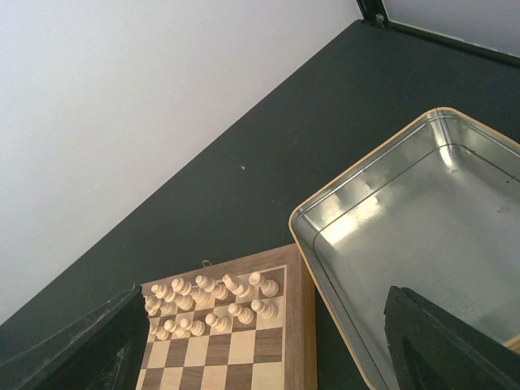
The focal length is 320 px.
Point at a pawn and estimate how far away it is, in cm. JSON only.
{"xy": [268, 310], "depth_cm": 30.3}
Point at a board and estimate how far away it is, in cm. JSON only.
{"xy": [264, 353], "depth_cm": 28.8}
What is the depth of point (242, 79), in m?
0.611
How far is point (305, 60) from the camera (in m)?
0.621
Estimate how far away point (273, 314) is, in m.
0.301
